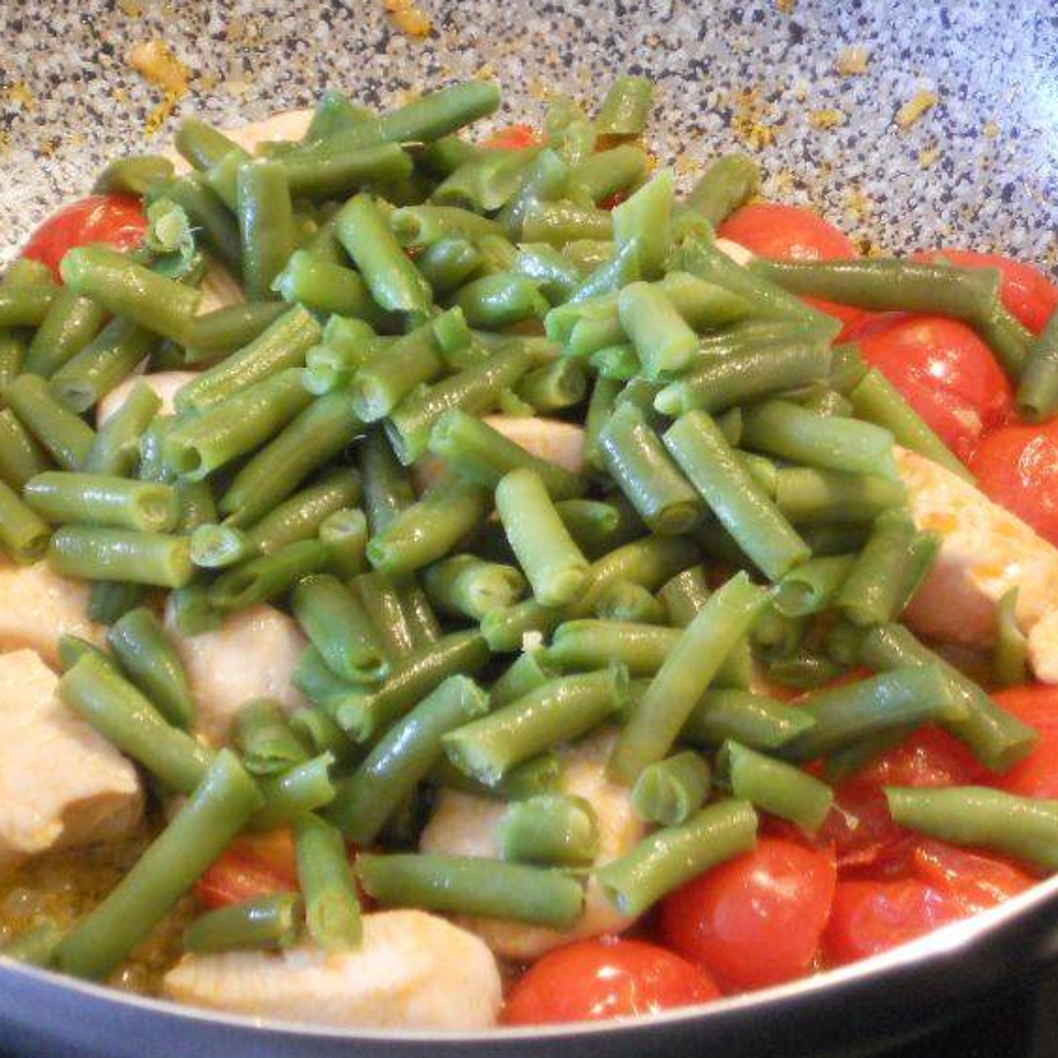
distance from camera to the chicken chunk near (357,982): 38.2 cm.
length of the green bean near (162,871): 3.8 cm.
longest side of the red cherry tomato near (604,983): 2.8 cm.
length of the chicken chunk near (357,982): 4.6 cm.
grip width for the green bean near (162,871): 0.8 cm.
